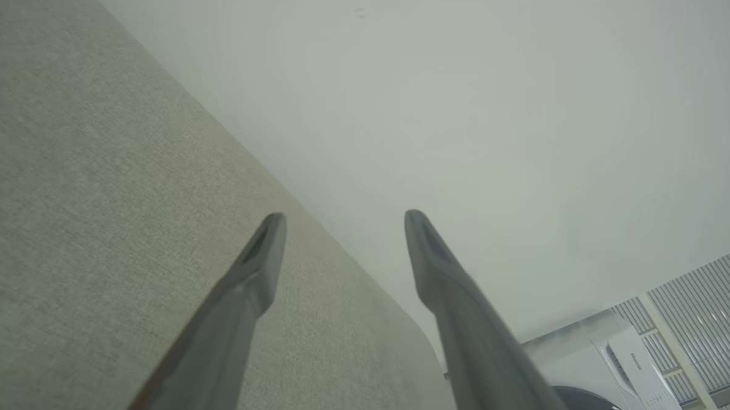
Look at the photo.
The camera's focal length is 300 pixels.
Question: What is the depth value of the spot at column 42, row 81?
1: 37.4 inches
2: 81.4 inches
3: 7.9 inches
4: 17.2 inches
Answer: 3: 7.9 inches

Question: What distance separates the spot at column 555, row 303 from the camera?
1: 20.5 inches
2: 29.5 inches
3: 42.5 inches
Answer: 3: 42.5 inches

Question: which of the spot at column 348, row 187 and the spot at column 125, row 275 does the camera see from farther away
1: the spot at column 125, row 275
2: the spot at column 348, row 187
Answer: 2: the spot at column 348, row 187

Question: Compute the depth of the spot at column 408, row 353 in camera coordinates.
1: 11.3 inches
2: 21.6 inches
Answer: 2: 21.6 inches

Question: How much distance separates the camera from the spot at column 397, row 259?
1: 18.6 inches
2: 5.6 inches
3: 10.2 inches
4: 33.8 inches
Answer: 4: 33.8 inches

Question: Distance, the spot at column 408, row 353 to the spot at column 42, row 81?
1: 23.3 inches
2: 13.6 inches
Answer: 1: 23.3 inches

